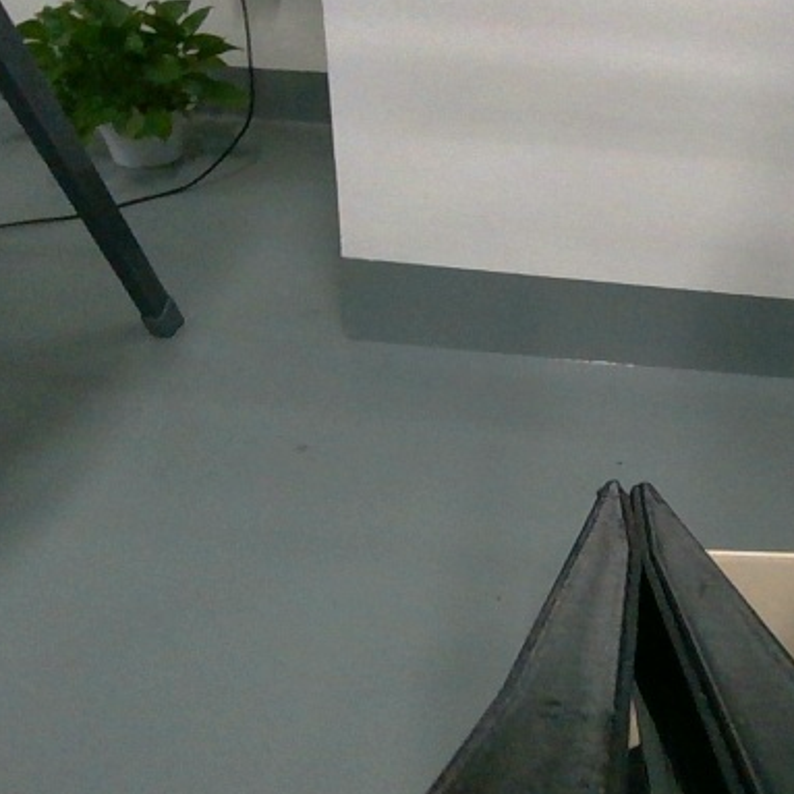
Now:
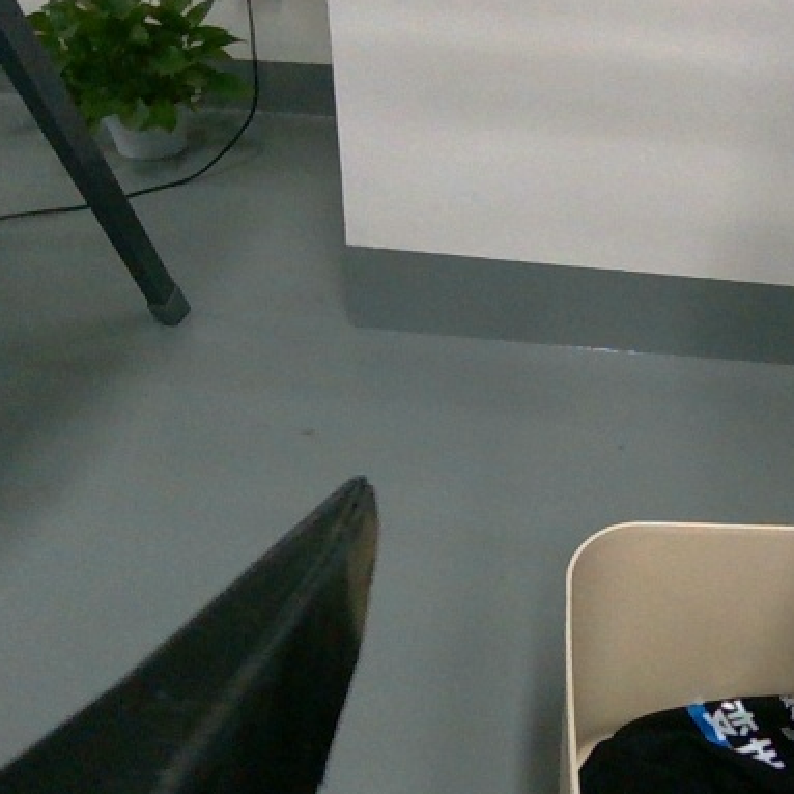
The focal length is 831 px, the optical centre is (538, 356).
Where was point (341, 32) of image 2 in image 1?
[336, 40]
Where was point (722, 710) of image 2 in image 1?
hidden
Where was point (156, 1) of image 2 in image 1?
[151, 8]
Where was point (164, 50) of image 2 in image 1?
[159, 59]
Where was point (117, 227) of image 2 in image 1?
[108, 237]
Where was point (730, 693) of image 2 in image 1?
hidden
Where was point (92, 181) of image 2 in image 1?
[82, 191]
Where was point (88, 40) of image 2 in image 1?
[82, 48]
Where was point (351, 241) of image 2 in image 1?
[346, 253]
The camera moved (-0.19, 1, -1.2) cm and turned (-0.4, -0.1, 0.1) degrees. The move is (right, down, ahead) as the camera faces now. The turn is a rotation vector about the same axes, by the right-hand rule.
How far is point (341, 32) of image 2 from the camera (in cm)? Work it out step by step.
In image 1: (336, 40)
Lens distortion: small
Without the rotation = (336, 40) rotated by (0.4, 0.1, -0.1) degrees = (336, 34)
Parallax in x = 336 - 341 = -5 px, too small to triangulate
Depth ≈ 92.1 cm
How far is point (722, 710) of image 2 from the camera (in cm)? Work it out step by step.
In image 1: hidden, so can't triangulate
Depth ≈ 61.7 cm
